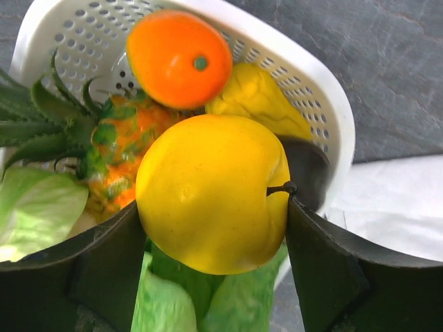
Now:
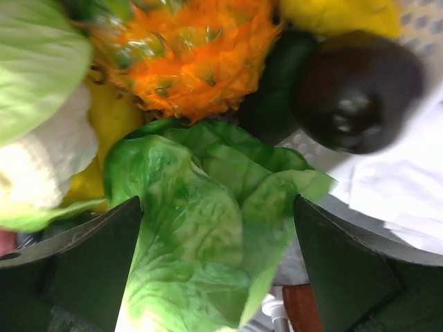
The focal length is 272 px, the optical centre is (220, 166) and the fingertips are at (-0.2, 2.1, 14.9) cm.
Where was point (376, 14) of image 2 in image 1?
[281, 121]
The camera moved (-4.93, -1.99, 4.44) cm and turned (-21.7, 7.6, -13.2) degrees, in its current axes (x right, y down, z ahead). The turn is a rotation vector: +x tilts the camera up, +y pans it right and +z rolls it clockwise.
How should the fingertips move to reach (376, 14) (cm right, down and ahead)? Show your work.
In image 1: (281, 121)
Lens distortion: small
Without the rotation = (281, 121) rotated by (21.7, -7.6, 13.2) degrees = (272, 19)
Disparity in x = 272 - 376 = -104 px
Pixels from centre = 272 - 220 = 52 px
Depth = (focal length * move right - pixels from centre * move ahead) / disparity = (272 * (-4.93) - 52 * 4.44) / (-104) = (-1340.96 - 230.88) / (-104) = -1571.84 / (-104) = 15.1 cm
Right of the camera ≈ 8.8 cm
Down from the camera ≈ -8.6 cm
Offset = (right, down, depth) - fingertips = (8.8, -8.6, 15.1) - (-0.2, 2.1, 14.9) = (9.0, -10.7, 0.2) cm
Between the fingers? no
